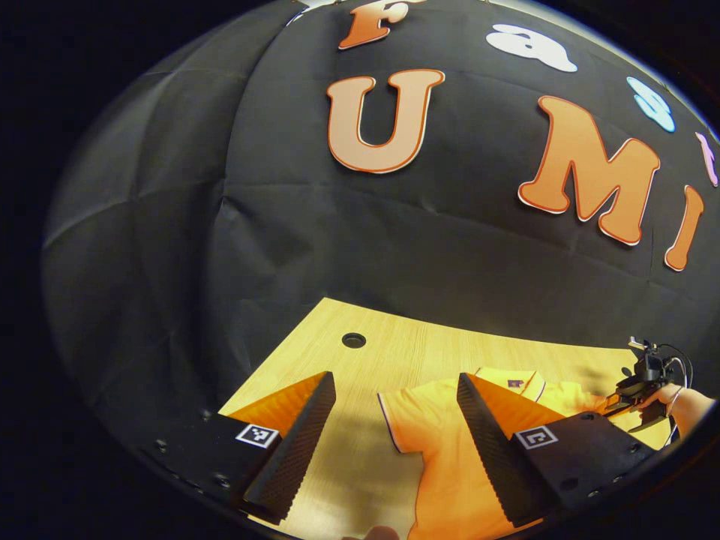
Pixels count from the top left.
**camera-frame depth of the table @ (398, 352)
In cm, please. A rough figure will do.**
49cm

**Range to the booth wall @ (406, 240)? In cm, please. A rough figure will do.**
54cm

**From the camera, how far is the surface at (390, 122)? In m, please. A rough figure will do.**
0.43m

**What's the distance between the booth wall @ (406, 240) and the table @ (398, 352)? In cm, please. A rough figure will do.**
29cm

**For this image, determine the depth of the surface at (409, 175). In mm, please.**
467mm

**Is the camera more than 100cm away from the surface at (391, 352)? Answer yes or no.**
no

